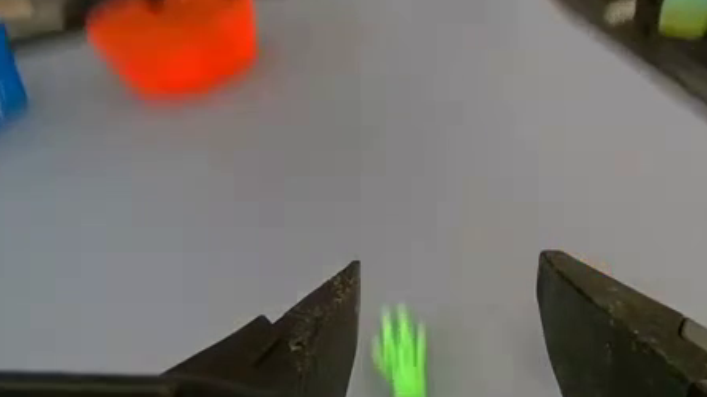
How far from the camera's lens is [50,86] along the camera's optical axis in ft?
1.367

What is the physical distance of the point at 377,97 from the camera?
0.324 metres

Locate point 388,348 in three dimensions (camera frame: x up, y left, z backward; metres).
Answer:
(-0.053, -0.013, -0.184)

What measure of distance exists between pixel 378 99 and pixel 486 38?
9.8 cm

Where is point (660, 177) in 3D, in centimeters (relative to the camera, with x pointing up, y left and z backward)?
(1.0, -14.5, -23.3)

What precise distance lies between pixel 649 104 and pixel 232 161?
0.778 feet

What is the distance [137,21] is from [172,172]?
13.0cm

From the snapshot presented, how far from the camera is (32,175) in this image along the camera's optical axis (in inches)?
12.85

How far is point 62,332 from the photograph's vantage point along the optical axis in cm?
23.1

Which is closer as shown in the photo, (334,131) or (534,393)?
(534,393)

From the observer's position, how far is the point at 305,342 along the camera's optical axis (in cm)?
6.8

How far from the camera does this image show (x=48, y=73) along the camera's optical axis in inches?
17.14

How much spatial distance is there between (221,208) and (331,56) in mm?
160

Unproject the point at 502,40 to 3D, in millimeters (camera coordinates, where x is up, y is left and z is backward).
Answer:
(111, -105, -353)

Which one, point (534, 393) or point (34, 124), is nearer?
point (534, 393)

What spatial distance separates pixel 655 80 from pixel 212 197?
0.261m

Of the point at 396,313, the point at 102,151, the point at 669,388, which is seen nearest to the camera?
the point at 669,388

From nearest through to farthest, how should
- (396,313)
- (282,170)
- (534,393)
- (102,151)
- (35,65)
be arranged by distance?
(534,393) → (396,313) → (282,170) → (102,151) → (35,65)

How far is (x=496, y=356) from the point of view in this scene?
18.5 cm

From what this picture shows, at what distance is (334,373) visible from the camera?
0.082 metres

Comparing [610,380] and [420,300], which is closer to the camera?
[610,380]

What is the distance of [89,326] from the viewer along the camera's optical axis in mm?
231

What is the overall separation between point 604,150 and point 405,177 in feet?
0.336
